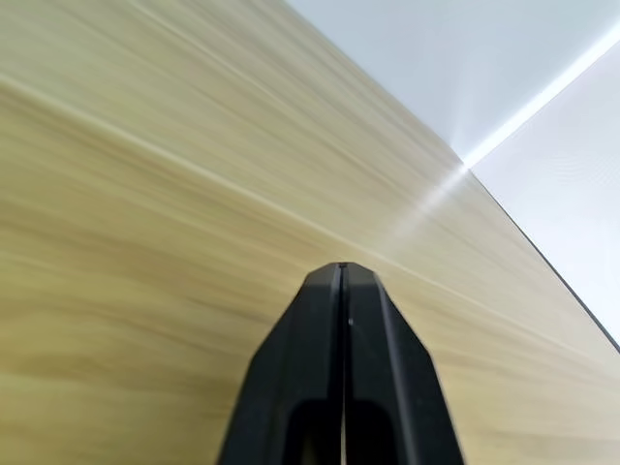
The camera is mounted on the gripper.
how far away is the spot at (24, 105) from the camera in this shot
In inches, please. 4.0 in
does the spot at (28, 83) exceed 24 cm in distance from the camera no
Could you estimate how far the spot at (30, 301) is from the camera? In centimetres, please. 7.4 cm
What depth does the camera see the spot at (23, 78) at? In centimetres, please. 10.7 cm
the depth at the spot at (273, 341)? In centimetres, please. 6.5 cm
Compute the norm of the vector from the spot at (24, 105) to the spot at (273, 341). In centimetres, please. 12.3 cm
